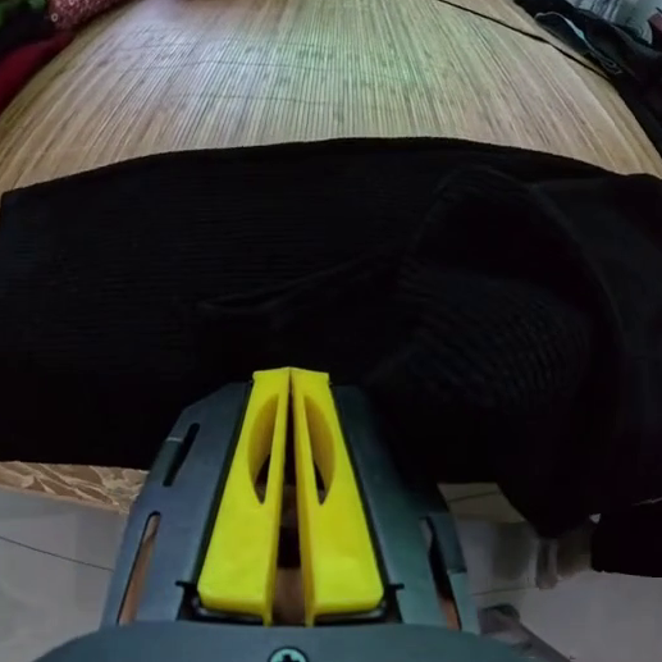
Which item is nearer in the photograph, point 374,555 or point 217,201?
point 374,555

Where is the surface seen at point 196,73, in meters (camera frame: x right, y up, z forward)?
(-0.140, 0.297, 0.340)

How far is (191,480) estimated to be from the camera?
7.5 cm

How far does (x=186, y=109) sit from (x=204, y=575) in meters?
0.383

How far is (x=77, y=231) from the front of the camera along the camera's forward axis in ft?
0.704

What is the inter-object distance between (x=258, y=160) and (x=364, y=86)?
0.666 feet

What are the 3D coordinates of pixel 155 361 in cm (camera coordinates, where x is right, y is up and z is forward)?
(-10.1, -1.6, 19.4)

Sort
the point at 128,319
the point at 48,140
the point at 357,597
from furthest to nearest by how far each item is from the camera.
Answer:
the point at 48,140
the point at 128,319
the point at 357,597

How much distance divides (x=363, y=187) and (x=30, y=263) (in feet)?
0.804

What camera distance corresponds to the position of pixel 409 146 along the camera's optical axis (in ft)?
0.938

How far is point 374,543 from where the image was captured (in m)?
0.068

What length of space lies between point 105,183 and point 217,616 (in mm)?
289

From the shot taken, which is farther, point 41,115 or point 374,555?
point 41,115

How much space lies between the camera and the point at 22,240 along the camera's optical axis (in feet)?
0.679

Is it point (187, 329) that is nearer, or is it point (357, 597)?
point (357, 597)

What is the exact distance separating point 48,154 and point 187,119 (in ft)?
0.467

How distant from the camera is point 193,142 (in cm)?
28.4

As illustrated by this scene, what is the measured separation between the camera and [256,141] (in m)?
0.293

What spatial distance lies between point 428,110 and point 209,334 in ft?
1.124

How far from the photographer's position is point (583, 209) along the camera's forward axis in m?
0.278

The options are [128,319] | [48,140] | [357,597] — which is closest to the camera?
[357,597]

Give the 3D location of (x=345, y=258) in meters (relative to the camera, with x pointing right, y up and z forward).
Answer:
(0.009, 0.046, 0.227)

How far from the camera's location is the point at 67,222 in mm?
216
